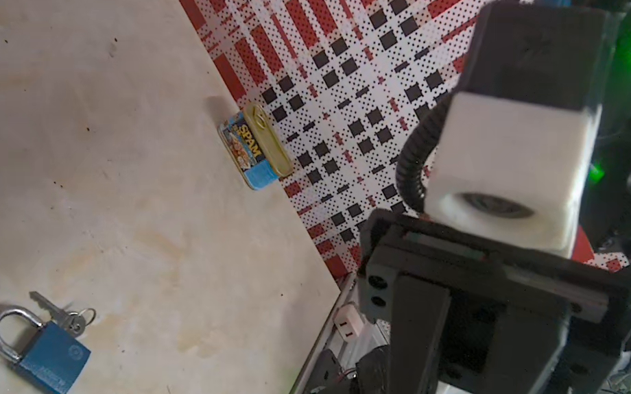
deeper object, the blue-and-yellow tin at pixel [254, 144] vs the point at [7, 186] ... the blue-and-yellow tin at pixel [254, 144]
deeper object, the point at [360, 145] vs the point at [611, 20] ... the point at [360, 145]
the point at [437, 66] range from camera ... 0.686 metres
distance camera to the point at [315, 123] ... 0.760 metres
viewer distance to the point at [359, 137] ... 0.745 metres
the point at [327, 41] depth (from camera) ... 0.722 metres
